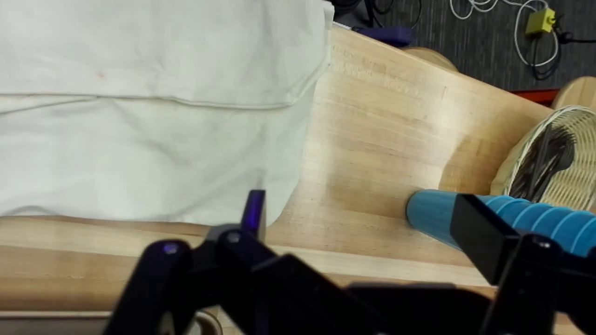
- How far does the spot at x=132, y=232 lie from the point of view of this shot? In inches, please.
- 13.1 inches.
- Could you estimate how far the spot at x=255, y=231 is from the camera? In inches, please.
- 4.8 inches, roughly.
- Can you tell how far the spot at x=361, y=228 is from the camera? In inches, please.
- It's roughly 16.7 inches from the lens.
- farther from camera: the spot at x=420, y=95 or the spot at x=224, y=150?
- The spot at x=420, y=95 is further.
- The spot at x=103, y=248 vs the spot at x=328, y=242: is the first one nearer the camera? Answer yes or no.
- yes
